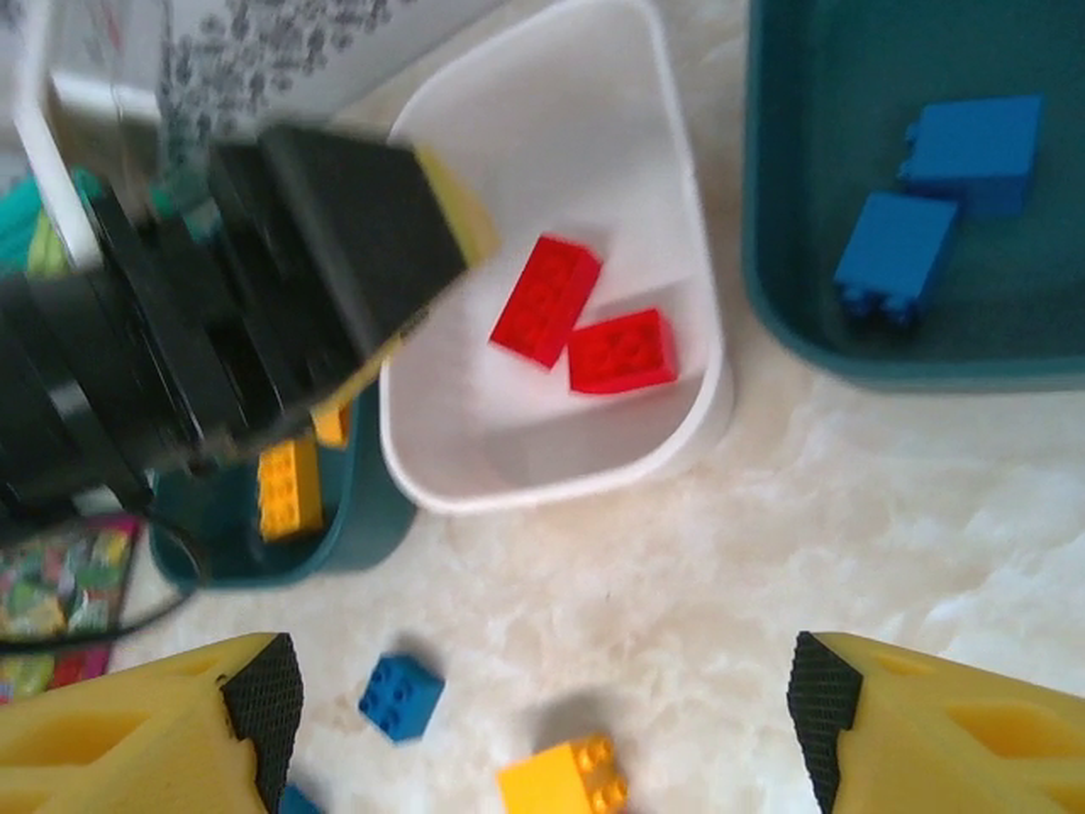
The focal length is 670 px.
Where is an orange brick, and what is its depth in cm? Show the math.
Pixel: (568, 777)
Edge pixels: (499, 774), (623, 774)
Size in the image = 623 - 499 = 124 px
Real size ≈ 5.3 cm
Distance = focal length × real size / size in the image = 670 × 5.3 / 124 = 28.6 cm
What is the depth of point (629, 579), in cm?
30.6
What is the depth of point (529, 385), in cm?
35.6
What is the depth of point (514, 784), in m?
0.275
